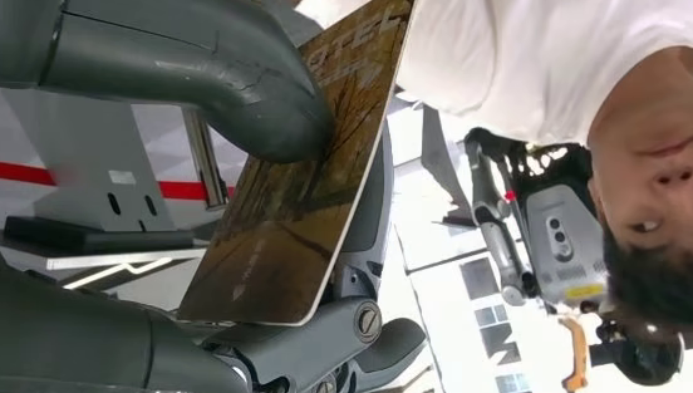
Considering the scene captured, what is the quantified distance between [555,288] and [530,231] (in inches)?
7.23

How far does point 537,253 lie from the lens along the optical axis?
168.5 centimetres

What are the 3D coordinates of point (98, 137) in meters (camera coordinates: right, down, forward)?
(-0.502, -0.120, 1.062)

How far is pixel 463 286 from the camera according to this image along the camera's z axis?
5.85m

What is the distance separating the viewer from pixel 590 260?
1.55 meters

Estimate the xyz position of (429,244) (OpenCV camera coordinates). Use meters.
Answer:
(0.923, 0.536, 6.120)

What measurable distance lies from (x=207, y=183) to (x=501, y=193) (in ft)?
3.29

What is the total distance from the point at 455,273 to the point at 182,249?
5.11m

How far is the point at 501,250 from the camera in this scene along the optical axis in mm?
1876

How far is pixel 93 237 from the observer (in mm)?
941

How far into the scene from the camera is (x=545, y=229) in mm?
1656

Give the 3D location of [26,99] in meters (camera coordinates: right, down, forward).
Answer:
(-0.659, -0.200, 1.071)

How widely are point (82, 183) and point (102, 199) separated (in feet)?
0.17

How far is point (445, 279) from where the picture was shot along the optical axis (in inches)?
234.74

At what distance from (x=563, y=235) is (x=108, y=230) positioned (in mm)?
1239

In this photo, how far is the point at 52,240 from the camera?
95.4 cm

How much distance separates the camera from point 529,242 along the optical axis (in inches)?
67.73
